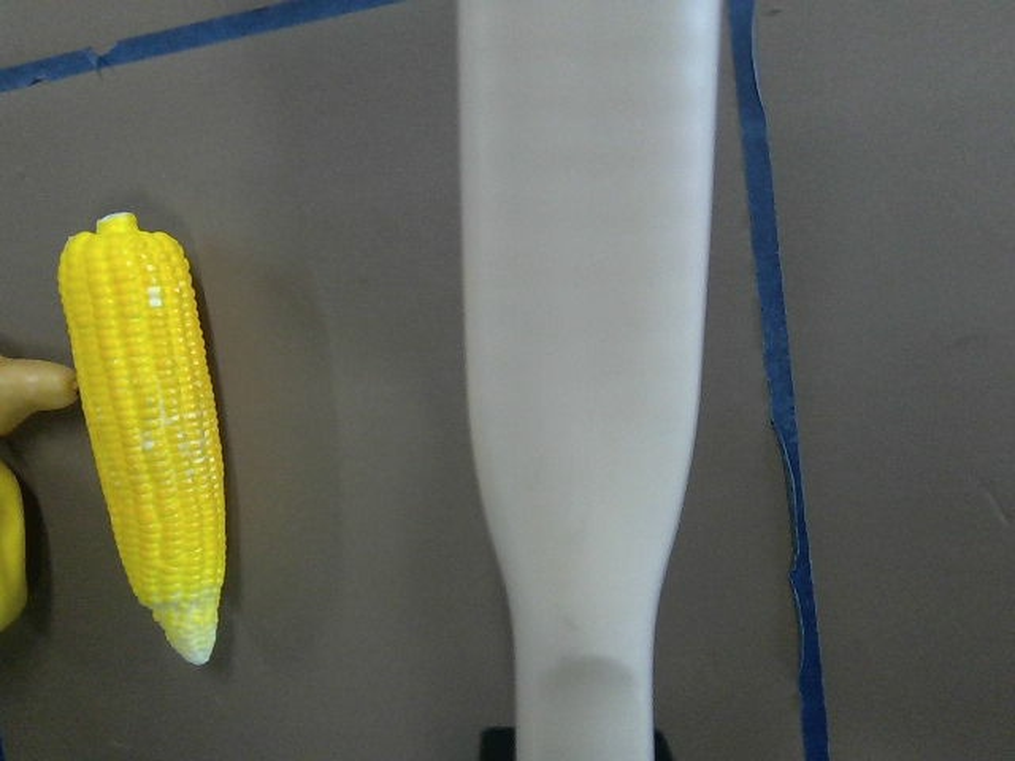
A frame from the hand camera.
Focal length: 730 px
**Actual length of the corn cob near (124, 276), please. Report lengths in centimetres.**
19.3 cm

